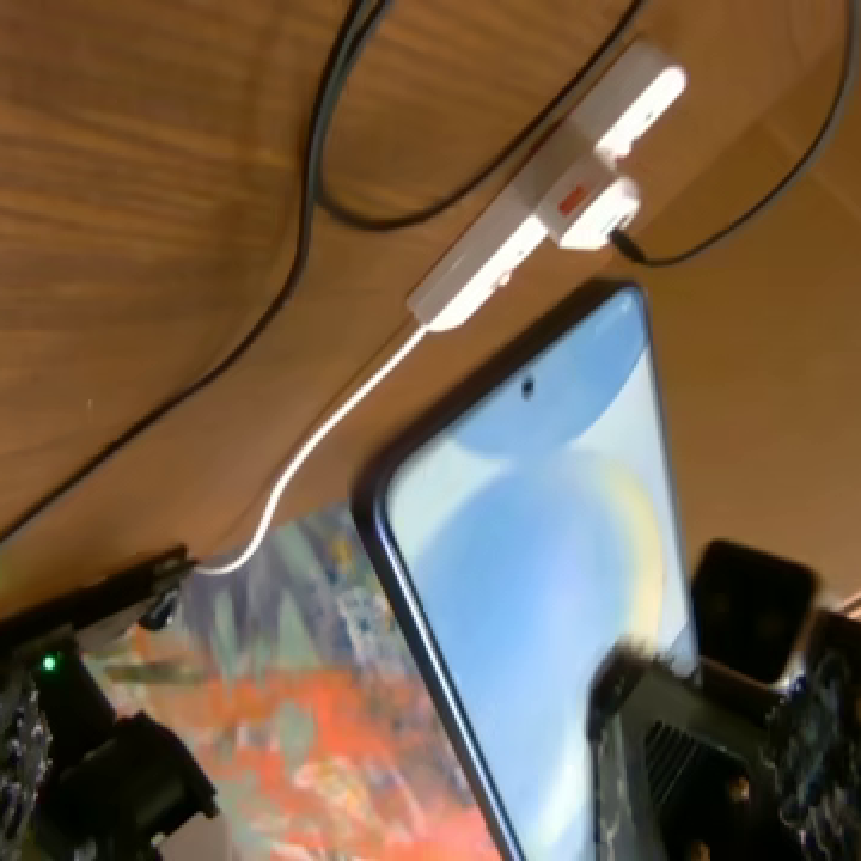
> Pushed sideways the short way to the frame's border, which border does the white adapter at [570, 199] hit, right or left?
right
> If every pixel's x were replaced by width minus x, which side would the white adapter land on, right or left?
left
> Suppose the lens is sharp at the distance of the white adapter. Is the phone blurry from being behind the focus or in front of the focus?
in front of the focus
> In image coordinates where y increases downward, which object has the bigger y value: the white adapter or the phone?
the phone
